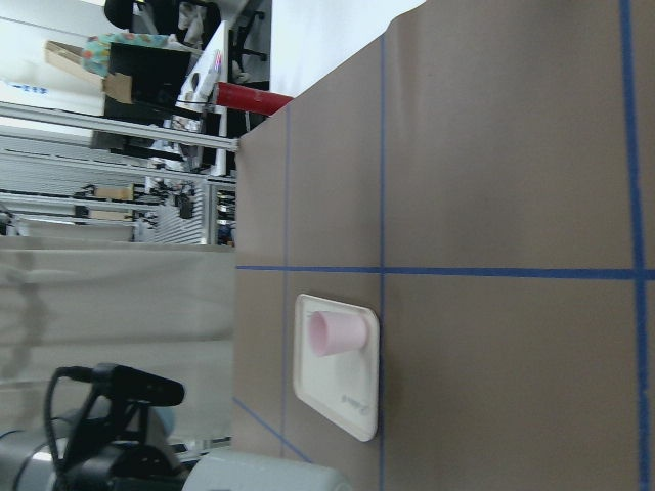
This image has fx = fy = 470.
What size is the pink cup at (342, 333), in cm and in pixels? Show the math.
True size ≈ 10.3 cm
Endpoints: (308, 333), (366, 333)
Size in the image = 366 - 308 = 58 px
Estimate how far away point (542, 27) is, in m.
0.520
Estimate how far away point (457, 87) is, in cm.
63.5
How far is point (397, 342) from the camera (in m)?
0.728
